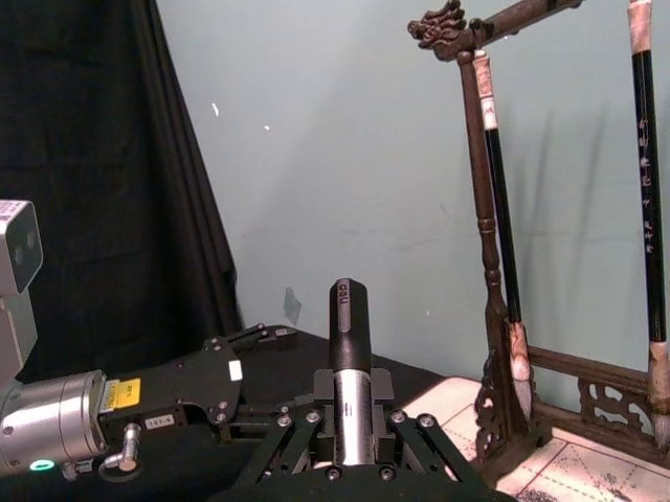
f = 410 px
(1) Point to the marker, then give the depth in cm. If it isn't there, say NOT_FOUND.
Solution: (348, 315), 17 cm
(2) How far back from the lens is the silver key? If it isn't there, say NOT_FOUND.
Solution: NOT_FOUND
